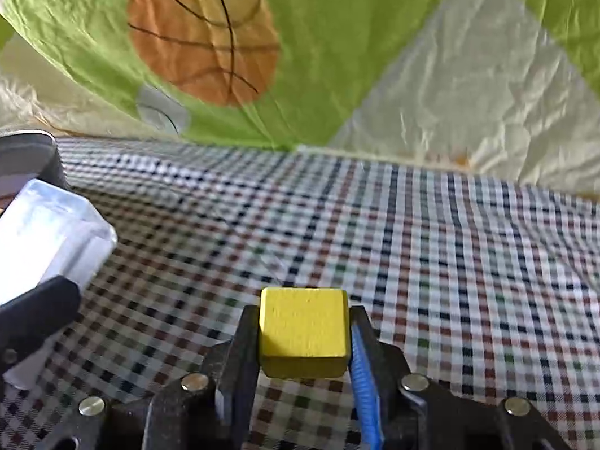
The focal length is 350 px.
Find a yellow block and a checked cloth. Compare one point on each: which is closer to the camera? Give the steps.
Yellow block: at (305, 338), depth ~ 10.6 cm
Checked cloth: at (502, 290), depth ~ 20.8 cm
Compare the depths: 10.6 < 20.8
Closer: yellow block
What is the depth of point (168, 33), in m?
0.28
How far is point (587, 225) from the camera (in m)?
0.25
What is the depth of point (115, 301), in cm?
19.0
